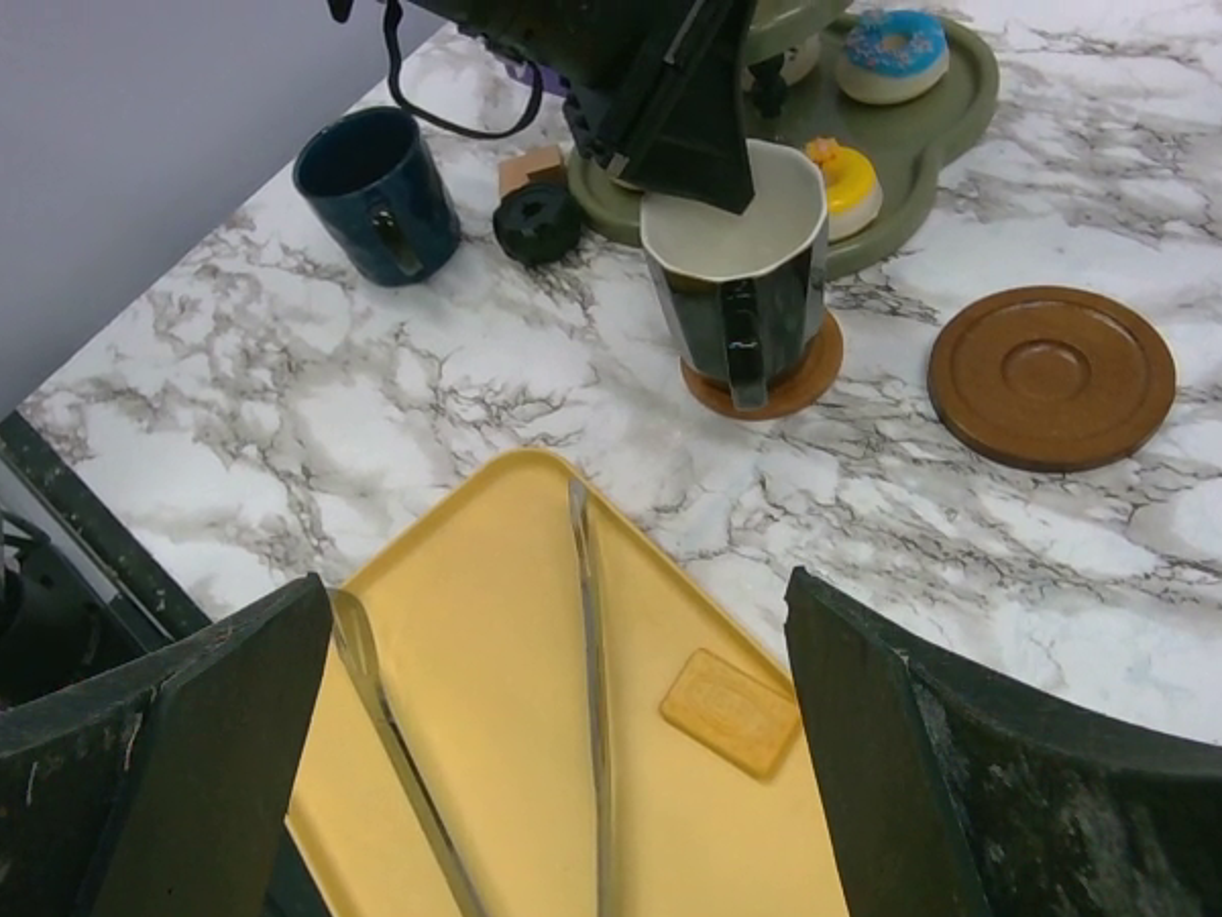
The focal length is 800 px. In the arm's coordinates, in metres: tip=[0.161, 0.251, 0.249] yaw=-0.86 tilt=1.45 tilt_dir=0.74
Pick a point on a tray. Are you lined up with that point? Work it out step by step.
Tray: at (730, 885)
Going straight down, the gripper lands at: (721, 828)
Error right in the image ≈ 0.001 m
Error up in the image ≈ -0.022 m
Image right, in the arm's axes = (cos(yaw), sin(yaw)) = (cos(-0.86), sin(-0.86)) = (0.652, -0.758)
Image up, in the arm's axes = (-sin(yaw), cos(yaw)) = (0.758, 0.652)
Move = error right · image right + error up · image up = 0.001 · (0.652, -0.758) + (-0.022) · (0.758, 0.652) = (-0.016, -0.015) m
New position = tip + move = (0.161, 0.251) + (-0.016, -0.015) = (0.145, 0.236) m
Distance to move = √((-0.016)² + (-0.015)²) = 0.022 m
Lined up (within 0.02 m)? 0.022 ≥ 0.02, so no
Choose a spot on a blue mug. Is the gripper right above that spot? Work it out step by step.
Blue mug: at (400, 184)
Going straight down, the gripper lands at: (721, 828)
Error right in the image ≈ -0.152 m
Error up in the image ≈ 0.375 m
Image right, in the arm's axes = (cos(yaw), sin(yaw)) = (cos(-0.86), sin(-0.86)) = (0.652, -0.758)
Image up, in the arm's axes = (-sin(yaw), cos(yaw)) = (0.758, 0.652)
Move = error right · image right + error up · image up = -0.152 · (0.652, -0.758) + 0.375 · (0.758, 0.652) = (0.185, 0.360) m
New position = tip + move = (0.161, 0.251) + (0.185, 0.360) = (0.346, 0.611) m
Distance to move = √(0.185² + 0.360²) = 0.405 m
Lined up (within 0.02 m)? 0.405 ≥ 0.02, so no
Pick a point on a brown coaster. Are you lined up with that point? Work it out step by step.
Brown coaster: at (1051, 378)
Going straight down, the gripper lands at: (721, 828)
Error right in the image ≈ 0.187 m
Error up in the image ≈ 0.198 m
Image right, in the arm's axes = (cos(yaw), sin(yaw)) = (cos(-0.86), sin(-0.86)) = (0.652, -0.758)
Image up, in the arm's axes = (-sin(yaw), cos(yaw)) = (0.758, 0.652)
Move = error right · image right + error up · image up = 0.187 · (0.652, -0.758) + 0.198 · (0.758, 0.652) = (0.272, -0.013) m
New position = tip + move = (0.161, 0.251) + (0.272, -0.013) = (0.433, 0.238) m
Distance to move = √(0.272² + (-0.013)²) = 0.272 m
Lined up (within 0.02 m)? 0.272 ≥ 0.02, so no
